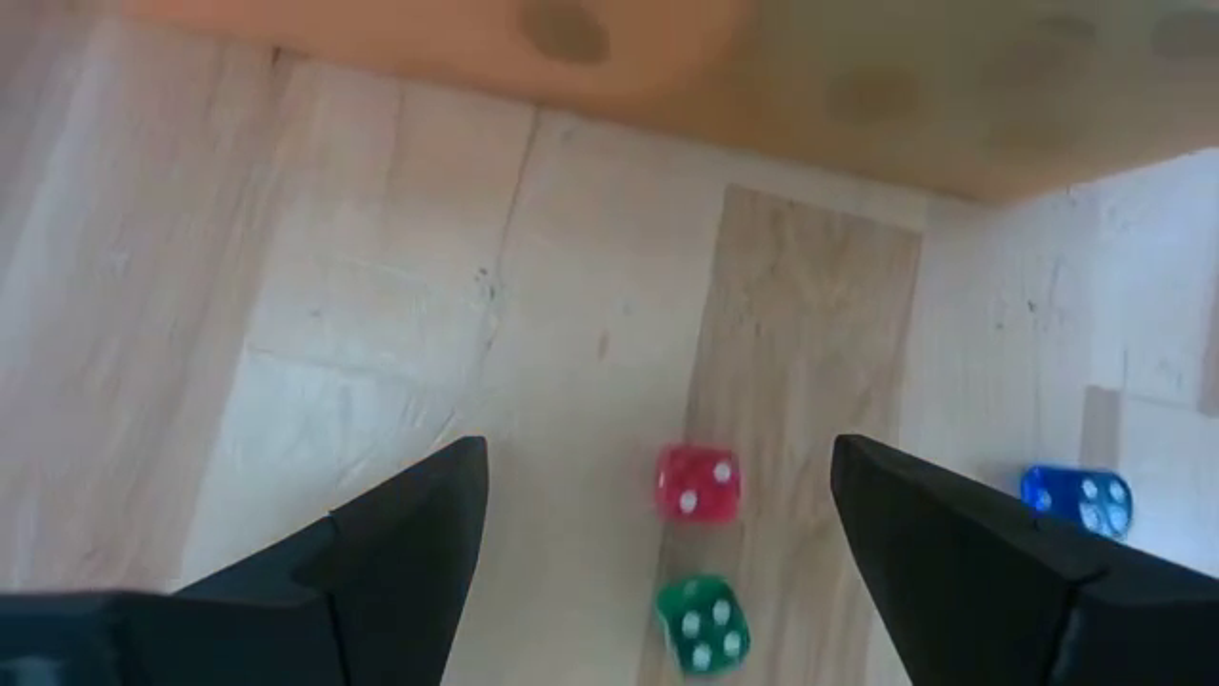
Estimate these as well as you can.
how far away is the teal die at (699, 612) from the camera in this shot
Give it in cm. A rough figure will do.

11 cm

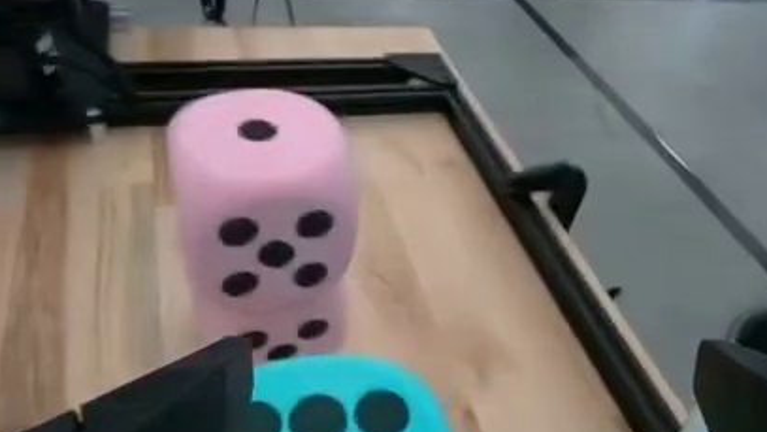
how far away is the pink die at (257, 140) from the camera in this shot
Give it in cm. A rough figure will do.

27 cm

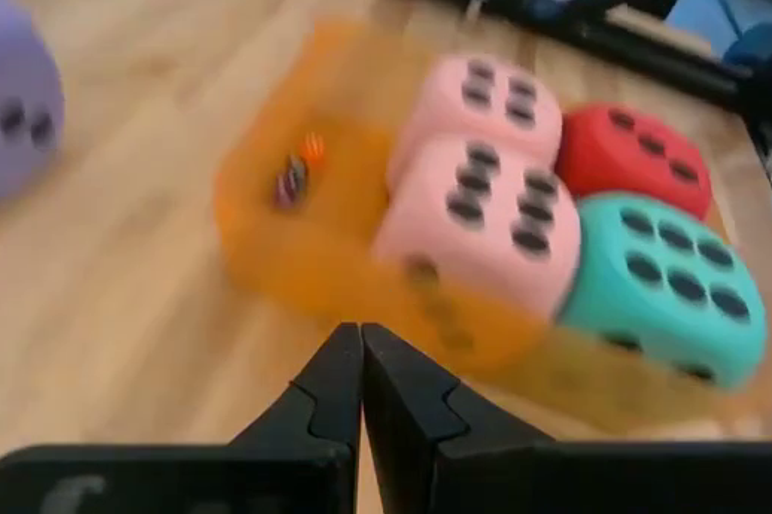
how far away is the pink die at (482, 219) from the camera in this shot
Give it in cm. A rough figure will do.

20 cm

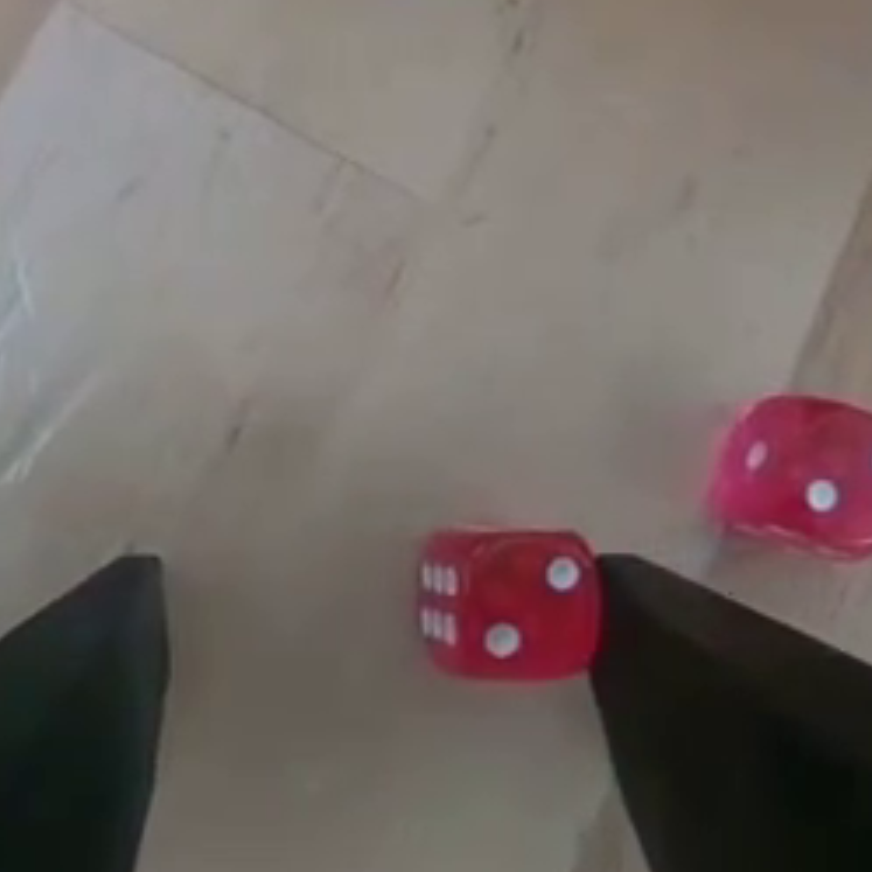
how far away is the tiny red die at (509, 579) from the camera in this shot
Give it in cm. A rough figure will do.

10 cm

